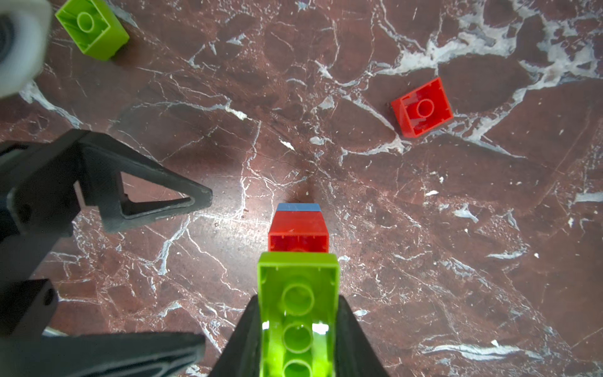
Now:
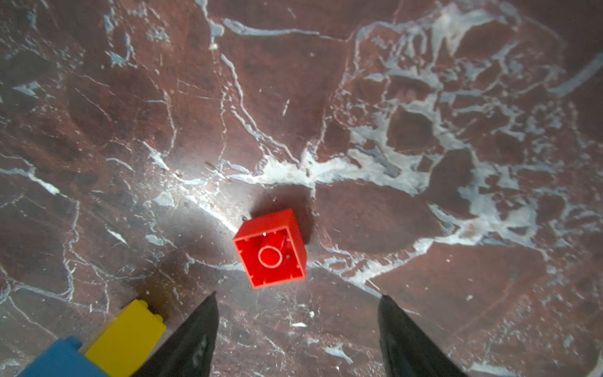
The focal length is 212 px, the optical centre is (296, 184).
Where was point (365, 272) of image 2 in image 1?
[479, 129]
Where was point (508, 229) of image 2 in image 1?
[577, 67]
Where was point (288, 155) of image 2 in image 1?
[417, 47]
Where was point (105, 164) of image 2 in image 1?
[285, 85]
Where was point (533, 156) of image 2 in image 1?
[582, 9]
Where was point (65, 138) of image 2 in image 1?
[258, 71]
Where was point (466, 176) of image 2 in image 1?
[540, 33]
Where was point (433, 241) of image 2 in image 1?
[526, 90]
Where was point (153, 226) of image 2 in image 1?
[316, 129]
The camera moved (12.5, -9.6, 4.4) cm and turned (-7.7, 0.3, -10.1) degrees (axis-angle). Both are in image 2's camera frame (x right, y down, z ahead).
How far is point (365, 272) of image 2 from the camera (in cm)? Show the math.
In image 1: (479, 129)
Lens distortion: small, but non-square pixels can throw off triangulation
Estimated depth ≈ 14.0 cm
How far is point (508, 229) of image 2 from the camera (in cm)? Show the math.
In image 1: (577, 67)
Lens distortion: small, but non-square pixels can throw off triangulation
Estimated depth ≈ 12.3 cm
